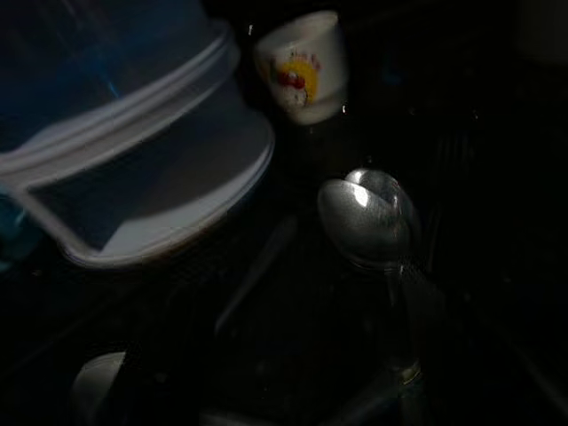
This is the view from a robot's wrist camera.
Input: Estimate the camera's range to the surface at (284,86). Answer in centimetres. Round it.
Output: Around 39 cm
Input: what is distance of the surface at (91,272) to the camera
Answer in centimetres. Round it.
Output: Around 35 cm
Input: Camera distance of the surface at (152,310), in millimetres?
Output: Around 280 mm
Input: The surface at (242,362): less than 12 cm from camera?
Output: No
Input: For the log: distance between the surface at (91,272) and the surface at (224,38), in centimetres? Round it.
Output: Around 25 cm
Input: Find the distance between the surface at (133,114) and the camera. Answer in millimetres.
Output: Around 253 mm
